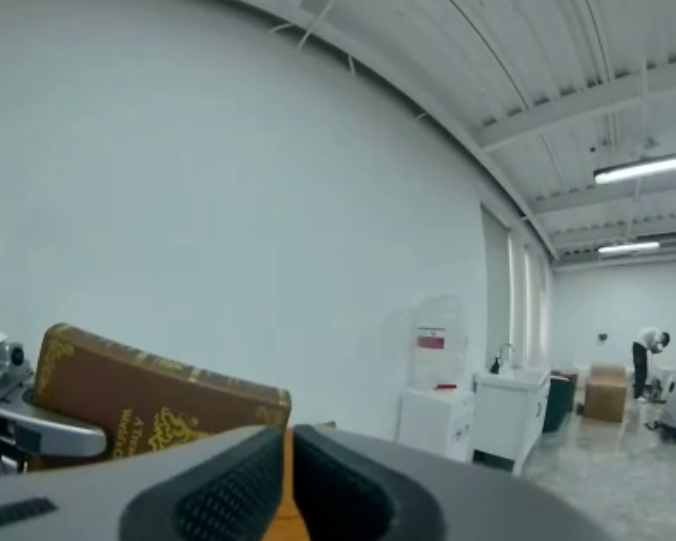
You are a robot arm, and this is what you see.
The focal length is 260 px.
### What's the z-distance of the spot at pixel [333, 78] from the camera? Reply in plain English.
The spot at pixel [333, 78] is at a depth of 56.2 inches.

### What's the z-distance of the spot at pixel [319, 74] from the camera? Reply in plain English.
The spot at pixel [319, 74] is at a depth of 53.4 inches.

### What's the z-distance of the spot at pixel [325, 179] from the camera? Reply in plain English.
The spot at pixel [325, 179] is at a depth of 48.1 inches.

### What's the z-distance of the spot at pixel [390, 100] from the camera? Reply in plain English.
The spot at pixel [390, 100] is at a depth of 70.4 inches.

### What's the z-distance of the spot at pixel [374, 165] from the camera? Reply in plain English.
The spot at pixel [374, 165] is at a depth of 58.7 inches.

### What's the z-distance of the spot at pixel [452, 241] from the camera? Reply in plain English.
The spot at pixel [452, 241] is at a depth of 77.4 inches.

